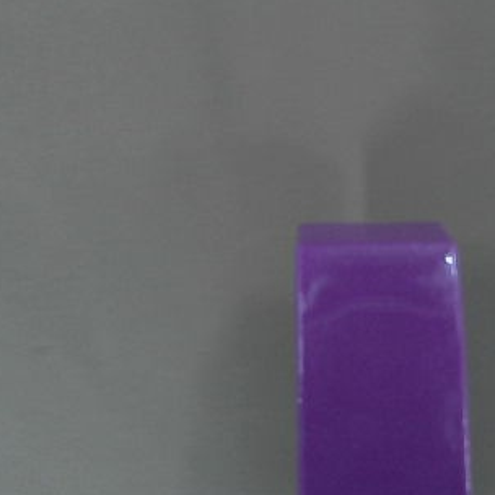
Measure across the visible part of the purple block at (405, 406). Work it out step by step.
Actual size ≈ 3.0 cm
Edges: (299, 408), (466, 406)
Size in the image = sqrt((466 - 299)^2 + (408 - 406)^2) = 167 px
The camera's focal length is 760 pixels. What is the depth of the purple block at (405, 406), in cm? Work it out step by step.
Distance = focal length * actual size / size in the image = 760 * 3.0 / 167 = 13.7 cm
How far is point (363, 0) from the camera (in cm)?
17.8
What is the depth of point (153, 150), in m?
0.181
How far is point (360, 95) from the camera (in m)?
0.182
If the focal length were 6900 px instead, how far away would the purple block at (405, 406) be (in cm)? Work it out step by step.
Distance = focal length * actual size / size in the image = 6900 * 3.0 / 167 = 124.0 cm
